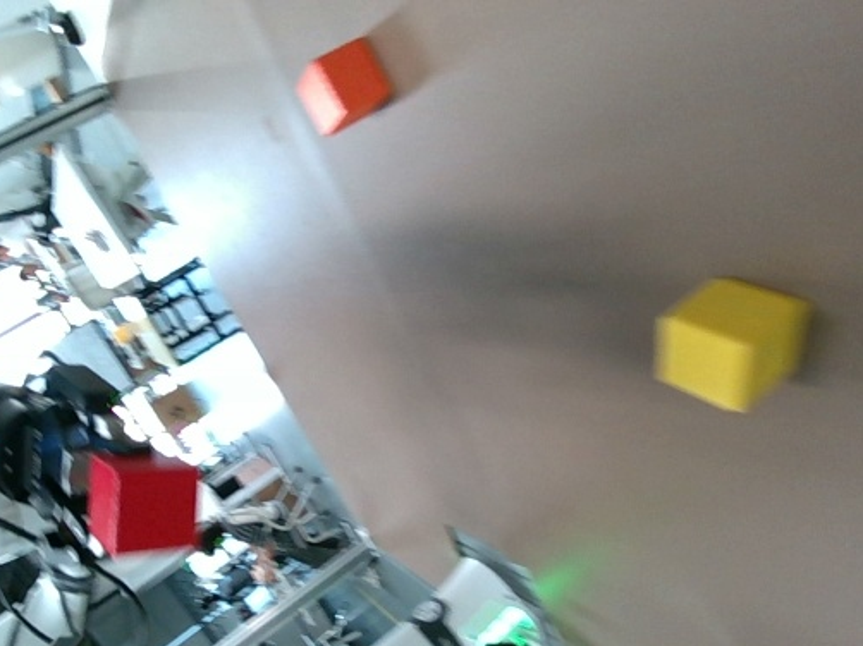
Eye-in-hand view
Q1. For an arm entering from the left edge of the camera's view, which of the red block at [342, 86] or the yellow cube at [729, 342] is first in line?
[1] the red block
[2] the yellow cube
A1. [1]

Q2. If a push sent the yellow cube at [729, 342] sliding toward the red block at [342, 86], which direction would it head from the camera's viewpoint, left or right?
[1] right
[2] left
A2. [2]

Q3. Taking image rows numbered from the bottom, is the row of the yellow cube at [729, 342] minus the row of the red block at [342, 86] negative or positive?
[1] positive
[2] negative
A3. [2]

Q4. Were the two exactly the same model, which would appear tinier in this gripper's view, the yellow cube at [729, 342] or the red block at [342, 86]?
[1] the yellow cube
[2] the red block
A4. [2]

